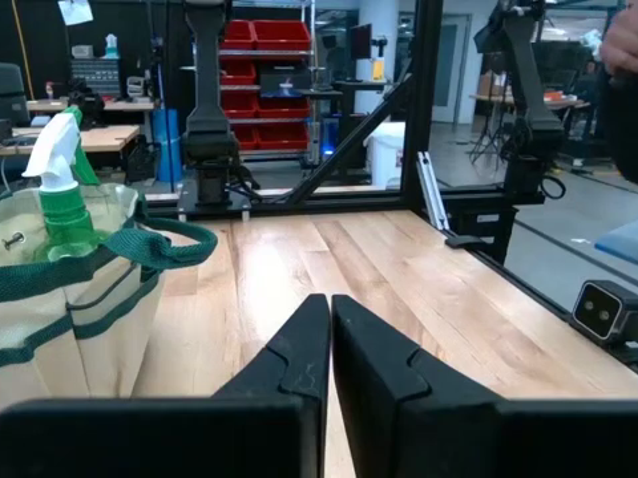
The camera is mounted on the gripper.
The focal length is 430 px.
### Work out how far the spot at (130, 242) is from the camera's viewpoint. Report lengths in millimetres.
240 millimetres

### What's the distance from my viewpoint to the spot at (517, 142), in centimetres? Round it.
82 centimetres

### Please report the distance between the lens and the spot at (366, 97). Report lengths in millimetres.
3815 millimetres

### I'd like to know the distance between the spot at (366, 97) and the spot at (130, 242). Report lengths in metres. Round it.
3.82 metres

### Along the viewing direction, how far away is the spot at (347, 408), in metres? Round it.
0.09 metres

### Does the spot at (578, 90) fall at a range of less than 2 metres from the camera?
no

